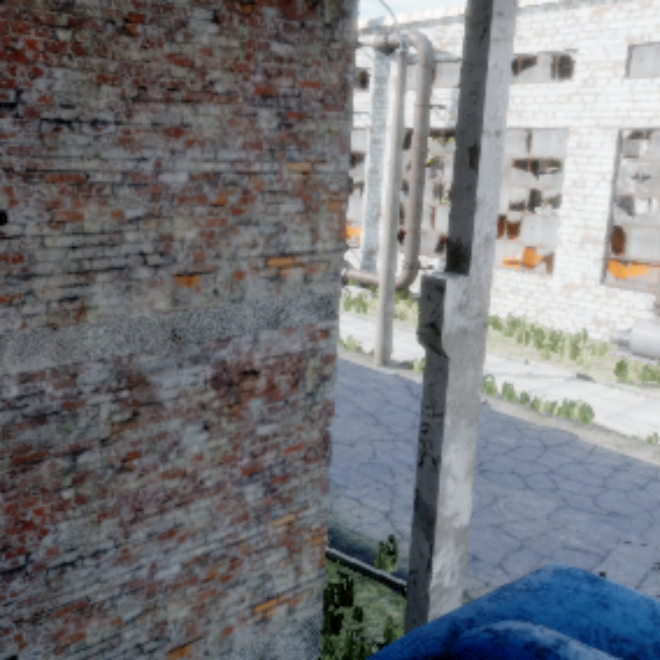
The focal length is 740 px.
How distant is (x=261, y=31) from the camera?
20.1 feet

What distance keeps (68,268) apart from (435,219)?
142 feet

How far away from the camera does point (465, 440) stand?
26.9 feet

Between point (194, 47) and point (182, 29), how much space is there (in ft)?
0.57

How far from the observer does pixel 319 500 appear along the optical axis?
26.1 feet

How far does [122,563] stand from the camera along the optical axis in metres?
6.31

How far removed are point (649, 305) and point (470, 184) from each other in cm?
1959

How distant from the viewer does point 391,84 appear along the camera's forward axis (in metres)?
30.8

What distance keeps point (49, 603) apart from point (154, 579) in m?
0.99

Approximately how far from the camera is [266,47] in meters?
6.21

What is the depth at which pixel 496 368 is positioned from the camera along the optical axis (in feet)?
73.1

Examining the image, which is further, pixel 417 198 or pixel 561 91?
pixel 417 198

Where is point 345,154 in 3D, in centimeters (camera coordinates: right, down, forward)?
(11, -171, 714)

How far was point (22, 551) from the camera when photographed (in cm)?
560

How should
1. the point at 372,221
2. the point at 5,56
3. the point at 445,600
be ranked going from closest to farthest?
1. the point at 5,56
2. the point at 445,600
3. the point at 372,221

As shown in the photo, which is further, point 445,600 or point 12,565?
point 445,600

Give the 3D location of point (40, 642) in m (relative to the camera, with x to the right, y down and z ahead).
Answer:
(-2.35, 2.50, 5.90)

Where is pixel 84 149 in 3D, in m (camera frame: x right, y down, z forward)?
(-1.83, -1.35, 5.23)

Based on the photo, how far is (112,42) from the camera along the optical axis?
205 inches

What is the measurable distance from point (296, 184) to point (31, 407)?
3064 mm

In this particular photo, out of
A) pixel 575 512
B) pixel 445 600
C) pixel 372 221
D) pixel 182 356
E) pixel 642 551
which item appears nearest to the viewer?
pixel 182 356

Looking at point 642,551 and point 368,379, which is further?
point 368,379

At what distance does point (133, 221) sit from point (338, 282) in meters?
2.43
